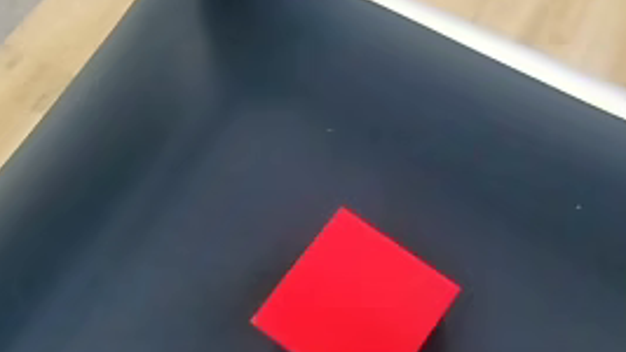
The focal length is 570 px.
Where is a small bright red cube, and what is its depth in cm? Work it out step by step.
Position in the image: (359, 301)
Edge pixels: (296, 265), (417, 351)
Apparent span = √((417 - 296)² + (351 - 265)²) = 148 px
True span ≈ 2.9 cm
Depth = focal length · true span / apparent span = 570 · 2.9 / 148 = 11.2 cm
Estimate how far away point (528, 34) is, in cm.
103.4
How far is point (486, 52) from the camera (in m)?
0.164
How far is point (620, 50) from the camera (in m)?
1.024
